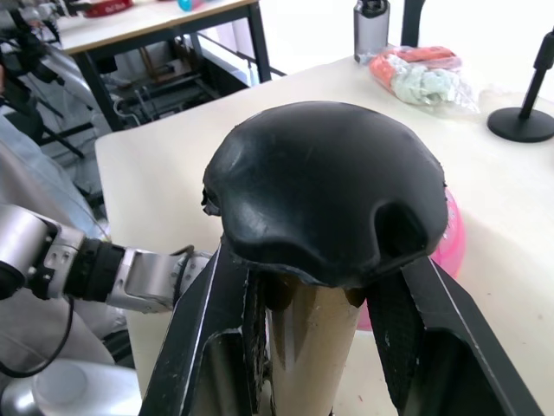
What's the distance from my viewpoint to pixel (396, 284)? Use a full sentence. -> Pixel (396, 284) appears at a camera distance of 7.1 centimetres.
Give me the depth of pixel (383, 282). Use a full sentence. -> The range from the camera to pixel (383, 282) is 7.7 centimetres.
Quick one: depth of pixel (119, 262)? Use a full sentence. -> Pixel (119, 262) sits 32.5 centimetres from the camera.
